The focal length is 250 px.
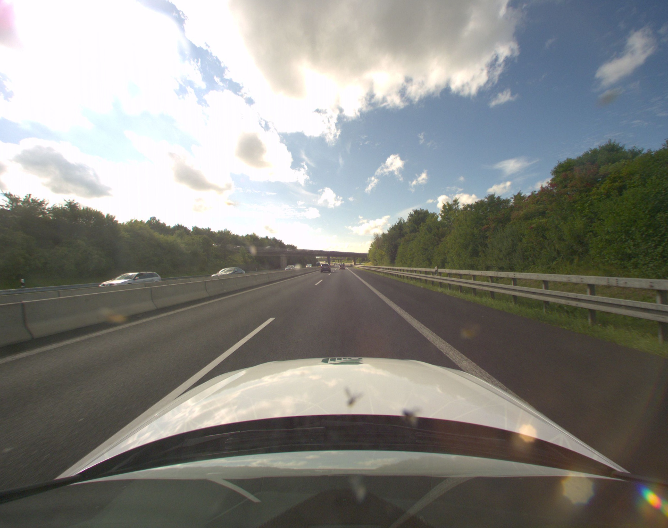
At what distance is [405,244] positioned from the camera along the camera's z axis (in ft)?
126

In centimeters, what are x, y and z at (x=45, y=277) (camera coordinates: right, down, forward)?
(-2744, 134, 2341)

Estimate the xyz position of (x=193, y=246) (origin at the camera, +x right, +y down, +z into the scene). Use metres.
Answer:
(-29.90, -3.26, 51.63)

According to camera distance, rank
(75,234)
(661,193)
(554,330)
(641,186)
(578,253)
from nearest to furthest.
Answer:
(554,330)
(661,193)
(641,186)
(578,253)
(75,234)

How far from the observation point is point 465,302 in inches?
376

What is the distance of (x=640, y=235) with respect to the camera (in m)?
7.62

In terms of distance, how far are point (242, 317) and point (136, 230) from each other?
1671 inches

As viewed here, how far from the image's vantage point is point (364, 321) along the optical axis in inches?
263

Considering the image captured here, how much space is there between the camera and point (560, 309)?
7171mm

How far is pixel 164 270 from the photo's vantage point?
131ft

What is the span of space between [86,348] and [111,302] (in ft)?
10.8

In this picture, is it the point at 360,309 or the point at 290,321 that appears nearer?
the point at 290,321

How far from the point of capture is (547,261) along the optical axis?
1119cm

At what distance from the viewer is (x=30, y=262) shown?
22725mm

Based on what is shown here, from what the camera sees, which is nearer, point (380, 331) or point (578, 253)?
point (380, 331)

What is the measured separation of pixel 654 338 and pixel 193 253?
2208 inches

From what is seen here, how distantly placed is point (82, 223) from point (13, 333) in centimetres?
3239

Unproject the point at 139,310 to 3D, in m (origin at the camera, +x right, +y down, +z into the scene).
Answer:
(-6.54, 1.54, 8.18)

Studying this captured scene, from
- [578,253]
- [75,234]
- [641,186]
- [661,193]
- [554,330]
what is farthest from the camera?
[75,234]

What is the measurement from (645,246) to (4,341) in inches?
633

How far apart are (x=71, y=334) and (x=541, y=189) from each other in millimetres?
17285

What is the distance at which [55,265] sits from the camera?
2418 cm

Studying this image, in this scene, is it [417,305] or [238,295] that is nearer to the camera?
[417,305]
